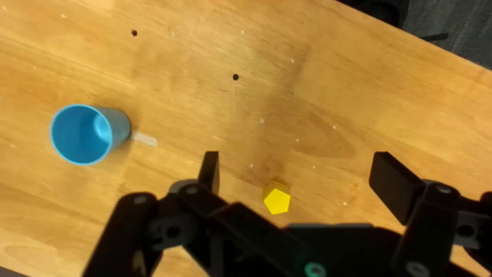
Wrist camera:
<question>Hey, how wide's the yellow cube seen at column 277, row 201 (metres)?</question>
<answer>Maybe 0.039 metres.</answer>
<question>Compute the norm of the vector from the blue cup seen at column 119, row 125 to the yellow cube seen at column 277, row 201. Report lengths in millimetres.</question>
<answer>Close to 247 millimetres.</answer>
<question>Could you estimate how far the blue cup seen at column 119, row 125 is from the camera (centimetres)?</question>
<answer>I'd say 38.9 centimetres.</answer>
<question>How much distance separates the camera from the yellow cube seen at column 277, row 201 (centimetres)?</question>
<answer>It's about 41.2 centimetres away.</answer>
